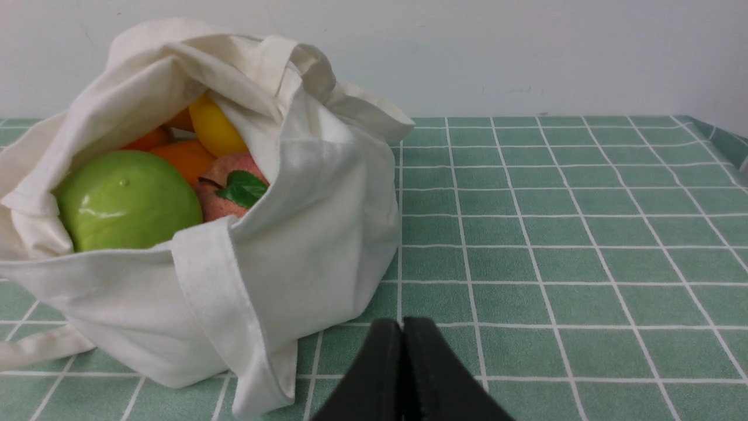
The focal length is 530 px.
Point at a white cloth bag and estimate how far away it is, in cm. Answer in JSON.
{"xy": [315, 234], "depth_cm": 27.1}
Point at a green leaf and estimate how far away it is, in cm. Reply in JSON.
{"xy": [231, 187], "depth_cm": 33.8}
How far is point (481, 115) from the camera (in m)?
0.583
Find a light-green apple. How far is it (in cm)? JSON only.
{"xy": [127, 200], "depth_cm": 28.6}
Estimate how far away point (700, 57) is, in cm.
52.8
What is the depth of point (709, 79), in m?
0.543
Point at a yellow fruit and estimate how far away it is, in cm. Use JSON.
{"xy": [215, 130], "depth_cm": 37.0}
